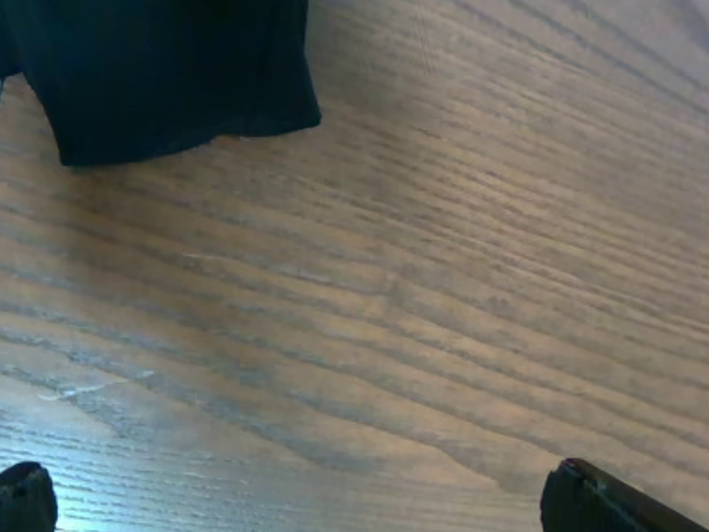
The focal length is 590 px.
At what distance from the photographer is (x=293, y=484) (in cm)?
22.3

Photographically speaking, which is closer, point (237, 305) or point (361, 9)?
point (237, 305)

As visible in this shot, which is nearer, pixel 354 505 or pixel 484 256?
pixel 354 505

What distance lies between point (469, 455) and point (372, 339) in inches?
2.65

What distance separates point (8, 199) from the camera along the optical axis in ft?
0.620

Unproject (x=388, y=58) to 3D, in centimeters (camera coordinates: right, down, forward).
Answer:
(1.3, -8.4, 24.2)

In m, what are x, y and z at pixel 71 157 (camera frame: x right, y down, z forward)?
(-0.092, -0.035, 0.183)

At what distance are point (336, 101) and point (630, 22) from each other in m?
0.154

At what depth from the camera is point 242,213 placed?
218 millimetres

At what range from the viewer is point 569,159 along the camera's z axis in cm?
27.3

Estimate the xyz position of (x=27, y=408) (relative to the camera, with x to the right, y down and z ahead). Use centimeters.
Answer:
(-11.2, 4.9, 18.9)

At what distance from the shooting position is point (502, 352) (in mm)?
258

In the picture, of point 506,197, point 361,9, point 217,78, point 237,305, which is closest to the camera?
point 217,78

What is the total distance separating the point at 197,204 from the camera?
212 mm

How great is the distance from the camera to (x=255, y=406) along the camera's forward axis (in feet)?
0.716

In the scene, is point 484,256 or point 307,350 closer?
point 307,350

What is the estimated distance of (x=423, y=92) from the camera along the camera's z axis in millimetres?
248

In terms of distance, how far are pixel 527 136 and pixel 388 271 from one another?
0.089 metres

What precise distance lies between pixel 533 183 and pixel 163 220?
15.9 cm

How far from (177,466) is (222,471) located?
0.67 inches

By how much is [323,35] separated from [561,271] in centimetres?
14.5

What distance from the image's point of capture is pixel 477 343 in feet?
0.832

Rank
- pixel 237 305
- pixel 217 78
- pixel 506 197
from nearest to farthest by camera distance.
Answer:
pixel 217 78 < pixel 237 305 < pixel 506 197
